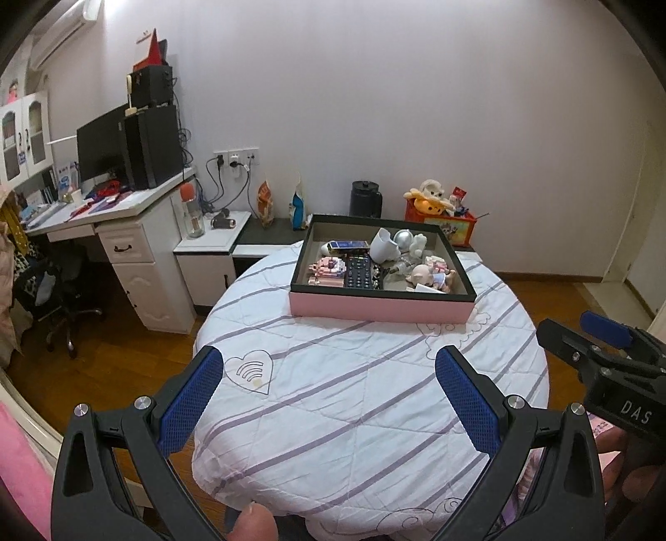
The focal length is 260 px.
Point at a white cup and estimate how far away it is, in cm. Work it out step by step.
Location: (382, 249)
Opposite edges: (374, 237), (390, 260)
Apparent size = sqrt((390 - 374)**2 + (260 - 237)**2) = 28 px
Physical size ~ 5.3 cm
Distance from the camera = focal length * physical size / apparent size = 260 * 5.3 / 28 = 49.2 cm
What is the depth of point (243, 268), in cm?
112.6
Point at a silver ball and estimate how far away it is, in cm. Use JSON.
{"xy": [403, 237], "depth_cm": 49.7}
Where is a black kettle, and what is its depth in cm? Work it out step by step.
Location: (366, 202)
Opposite edges: (350, 197), (382, 200)
Apparent size = sqrt((382 - 350)**2 + (200 - 197)**2) = 32 px
Physical size ~ 15.0 cm
Distance from the camera = focal length * physical size / apparent size = 260 * 15.0 / 32 = 121.9 cm
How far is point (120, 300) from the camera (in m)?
1.35
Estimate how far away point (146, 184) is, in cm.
88.0
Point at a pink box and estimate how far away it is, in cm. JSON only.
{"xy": [394, 305], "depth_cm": 35.4}
